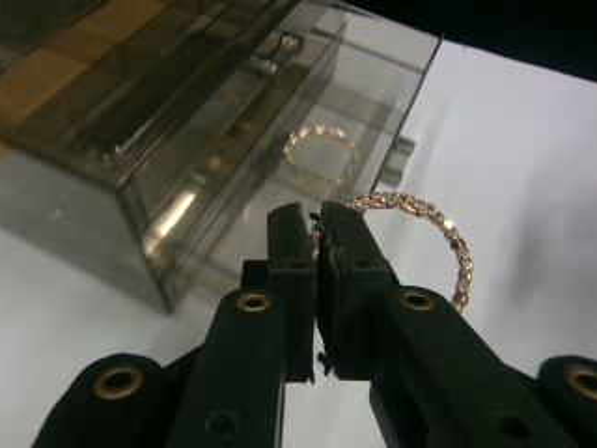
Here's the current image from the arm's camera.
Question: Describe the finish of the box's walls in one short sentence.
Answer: They are smooth, shiny and see-through with a smoky tint.

Question: The spot at pixel <360, 120> is how far from the camera (inches)? Round it.
Answer: Looking through the camera, the spot at pixel <360, 120> is about 12 inches away.

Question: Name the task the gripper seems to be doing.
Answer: handling jewellery at a clear box

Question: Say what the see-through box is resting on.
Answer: a white surface

